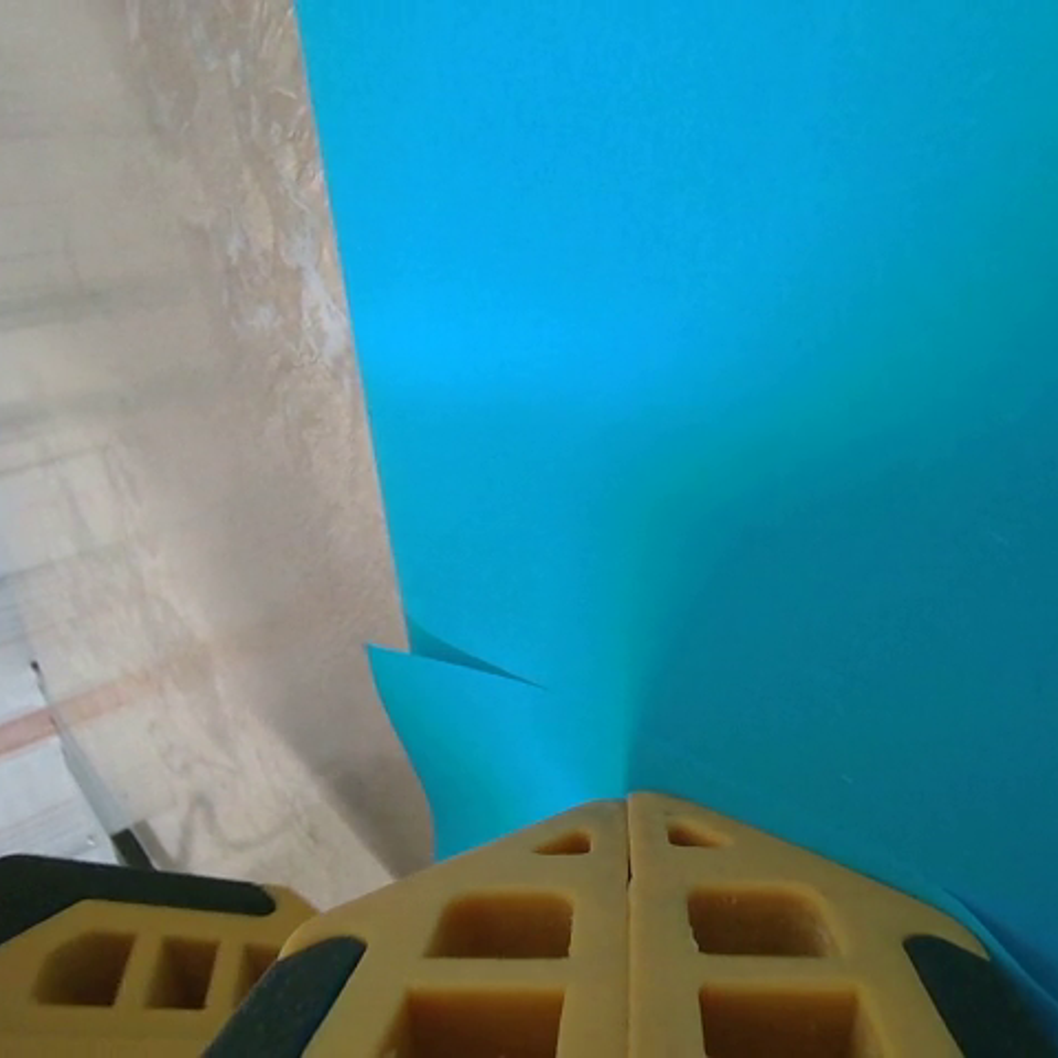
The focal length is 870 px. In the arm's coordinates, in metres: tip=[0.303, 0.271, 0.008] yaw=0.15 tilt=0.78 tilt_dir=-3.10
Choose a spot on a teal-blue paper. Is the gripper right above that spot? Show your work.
Teal-blue paper: pixel (854, 369)
Where the gripper would land: (644, 832)
Gap right in the image ≈ 0.022 m
Gap up in the image ≈ 0.054 m
Image right, in the arm's axes = (cos(yaw), sin(yaw)) = (cos(0.15), sin(0.15)) = (0.989, 0.149)
Image up, in the arm's axes = (-sin(yaw), cos(yaw)) = (-0.149, 0.989)
Move = gap right × image right + gap up × image up = 0.022 × (0.989, 0.149) + 0.054 × (-0.149, 0.989) = (0.014, 0.057) m
Goal = tip + move = (0.303, 0.271) + (0.014, 0.057) = (0.317, 0.328) m
Distance to move = √(0.014² + 0.057²) = 0.059 m
Lined up (within 0.02 m)? 0.059 ≥ 0.02, so no
